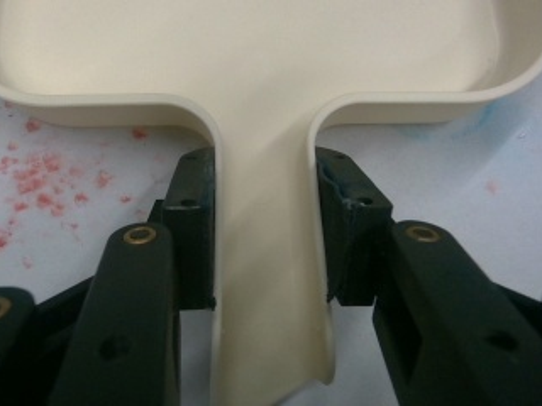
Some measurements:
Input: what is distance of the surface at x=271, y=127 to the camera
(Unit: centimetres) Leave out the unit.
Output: 11.0
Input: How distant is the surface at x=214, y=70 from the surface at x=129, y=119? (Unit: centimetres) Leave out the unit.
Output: 3.4
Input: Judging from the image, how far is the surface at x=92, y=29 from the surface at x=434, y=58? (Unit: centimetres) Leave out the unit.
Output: 11.0
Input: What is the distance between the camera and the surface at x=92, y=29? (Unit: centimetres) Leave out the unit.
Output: 11.1
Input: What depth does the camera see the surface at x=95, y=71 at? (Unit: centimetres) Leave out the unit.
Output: 10.9
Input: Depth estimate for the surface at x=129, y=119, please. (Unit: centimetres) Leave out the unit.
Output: 9.7
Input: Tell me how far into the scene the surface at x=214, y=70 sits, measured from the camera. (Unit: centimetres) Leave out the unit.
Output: 11.6
